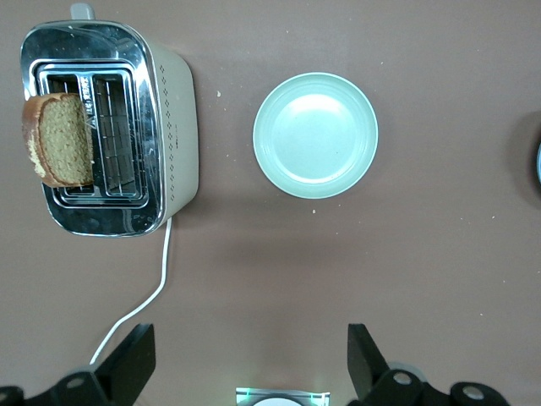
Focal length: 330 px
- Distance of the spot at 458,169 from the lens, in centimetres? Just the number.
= 54.7
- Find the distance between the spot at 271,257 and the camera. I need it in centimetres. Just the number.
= 60.1
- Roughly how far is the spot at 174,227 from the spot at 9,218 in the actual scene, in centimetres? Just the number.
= 31.2
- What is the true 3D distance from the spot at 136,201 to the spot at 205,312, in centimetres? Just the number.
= 32.2
